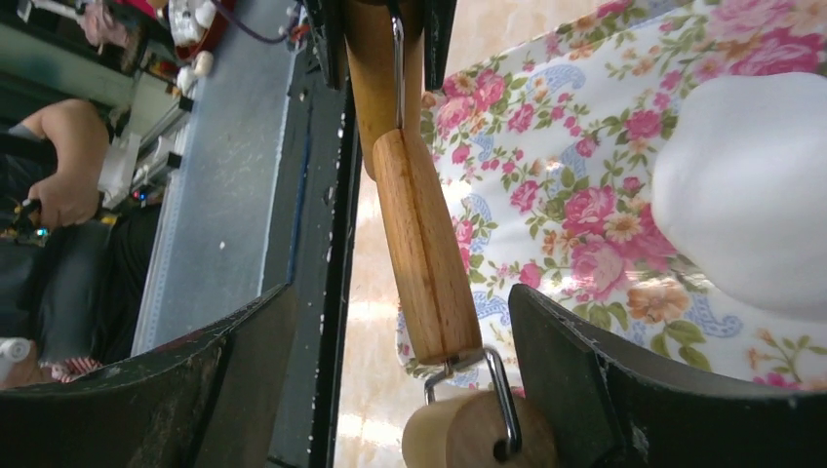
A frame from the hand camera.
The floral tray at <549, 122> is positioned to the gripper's right.
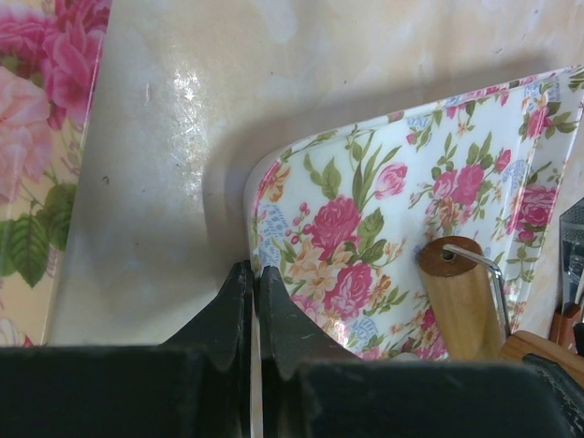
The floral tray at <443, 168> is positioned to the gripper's right.
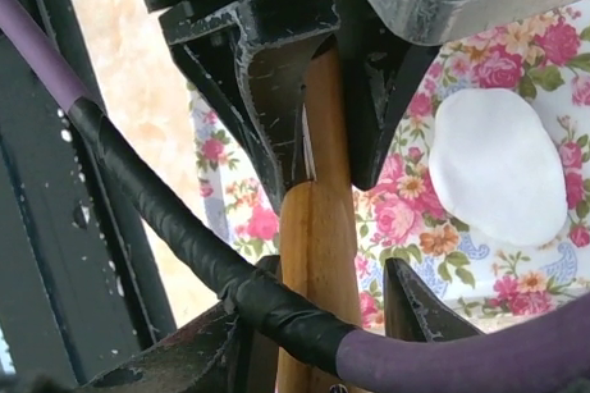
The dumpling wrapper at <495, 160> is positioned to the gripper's right.
